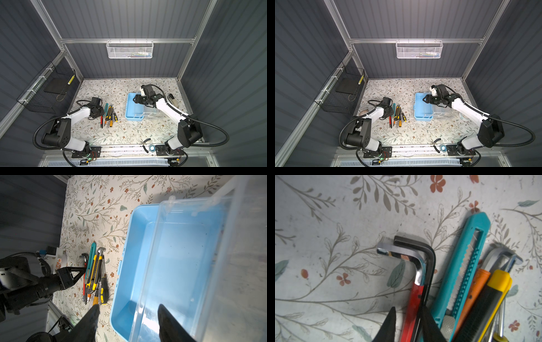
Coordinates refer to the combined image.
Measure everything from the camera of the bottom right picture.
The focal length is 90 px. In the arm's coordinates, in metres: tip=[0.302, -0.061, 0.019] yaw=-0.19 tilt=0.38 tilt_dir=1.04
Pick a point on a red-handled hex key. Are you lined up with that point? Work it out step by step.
Red-handled hex key: pixel (413, 305)
Where the gripper would land: (407, 312)
Error right in the picture ≈ 0.007 m
Error up in the picture ≈ 0.007 m
Picture right, in the arm's axes = (cos(yaw), sin(yaw)) = (cos(-0.19), sin(-0.19)) = (0.982, -0.189)
Picture up, in the arm's axes = (-sin(yaw), cos(yaw)) = (0.189, 0.982)
Move = error right × picture right + error up × picture up = 0.007 × (0.982, -0.189) + 0.007 × (0.189, 0.982) = (0.008, 0.006) m
Goal = tip + move = (0.302, -0.061) + (0.008, 0.006) = (0.310, -0.055) m
Distance to move = √(0.008² + 0.006²) = 0.010 m
Lined up (within 0.02 m)? 0.010 < 0.02, so yes
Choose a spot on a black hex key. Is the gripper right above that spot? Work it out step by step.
Black hex key: pixel (432, 264)
Where the gripper would land: (407, 312)
Error right in the picture ≈ 0.025 m
Error up in the picture ≈ 0.046 m
Picture right, in the arm's axes = (cos(yaw), sin(yaw)) = (cos(-0.19), sin(-0.19)) = (0.982, -0.189)
Picture up, in the arm's axes = (-sin(yaw), cos(yaw)) = (0.189, 0.982)
Move = error right × picture right + error up × picture up = 0.025 × (0.982, -0.189) + 0.046 × (0.189, 0.982) = (0.033, 0.040) m
Goal = tip + move = (0.302, -0.061) + (0.033, 0.040) = (0.335, -0.021) m
Distance to move = √(0.033² + 0.040²) = 0.052 m
Lined up (within 0.02 m)? 0.052 ≥ 0.02, so no
